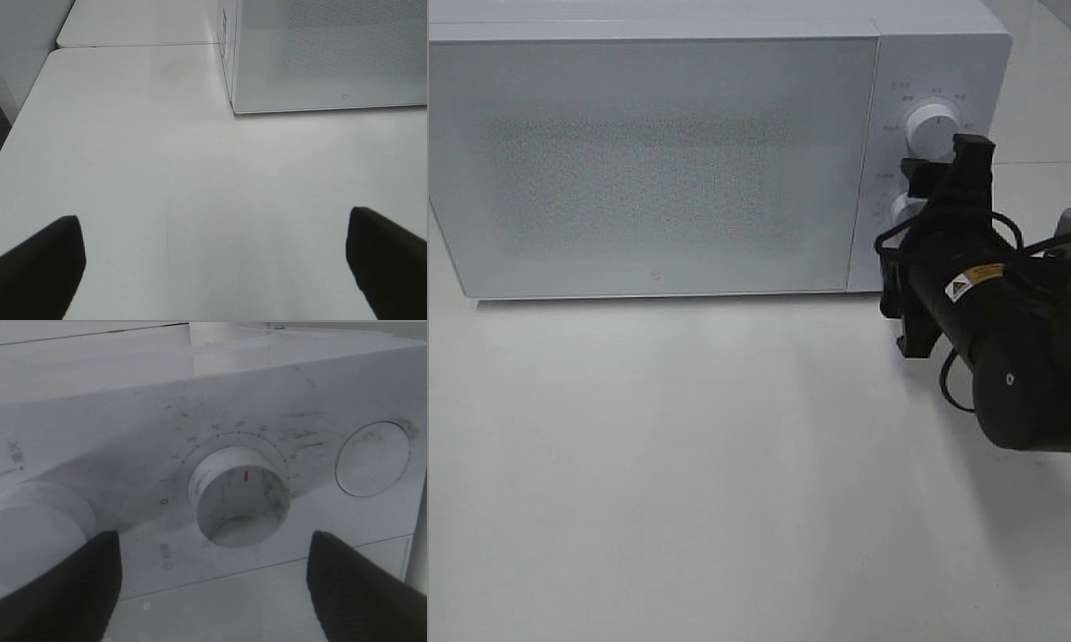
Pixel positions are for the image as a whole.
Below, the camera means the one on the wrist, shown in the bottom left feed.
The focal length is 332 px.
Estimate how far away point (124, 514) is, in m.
0.133
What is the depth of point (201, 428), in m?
0.125
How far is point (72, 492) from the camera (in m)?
0.122
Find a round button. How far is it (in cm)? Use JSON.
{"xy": [373, 459], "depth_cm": 14.6}
